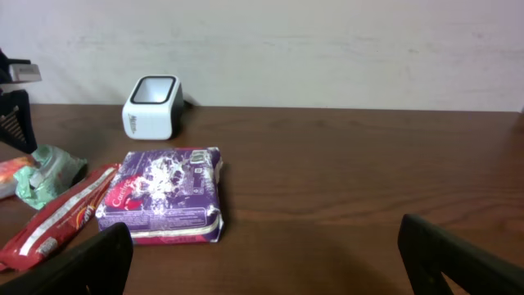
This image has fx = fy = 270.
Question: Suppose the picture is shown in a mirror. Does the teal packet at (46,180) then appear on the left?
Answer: no

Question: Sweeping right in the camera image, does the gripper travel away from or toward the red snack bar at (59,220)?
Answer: away from

